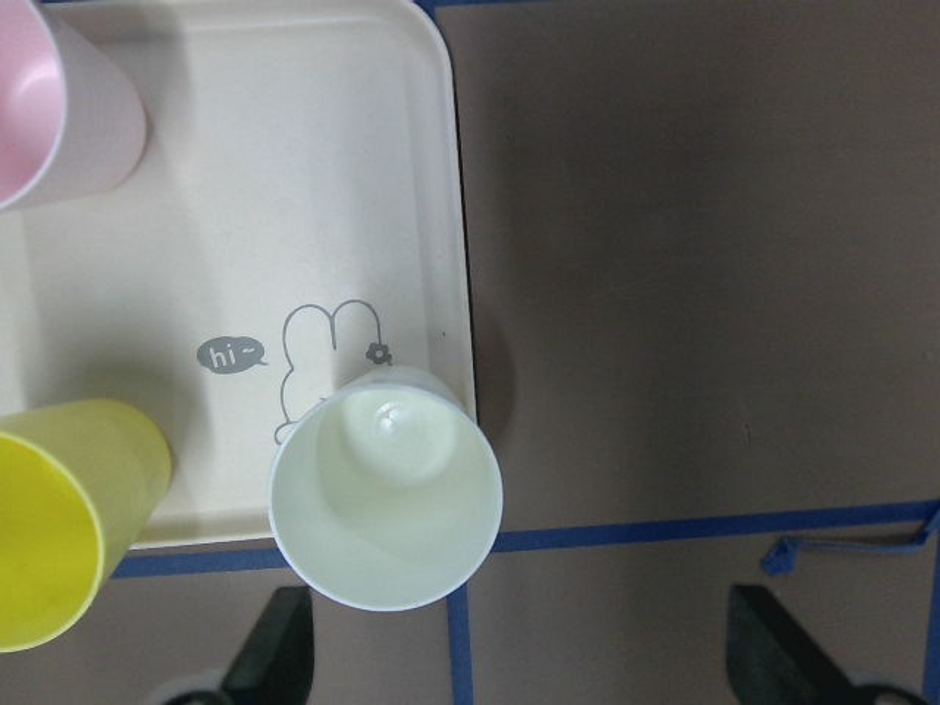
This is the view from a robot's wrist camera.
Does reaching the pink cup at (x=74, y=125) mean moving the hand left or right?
left
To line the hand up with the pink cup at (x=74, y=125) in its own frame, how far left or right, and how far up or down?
left: 13 centimeters, up: 12 centimeters
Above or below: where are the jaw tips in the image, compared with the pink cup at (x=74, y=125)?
below
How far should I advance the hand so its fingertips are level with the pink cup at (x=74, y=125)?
5 centimeters
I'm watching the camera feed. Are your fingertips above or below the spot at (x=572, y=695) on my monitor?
above
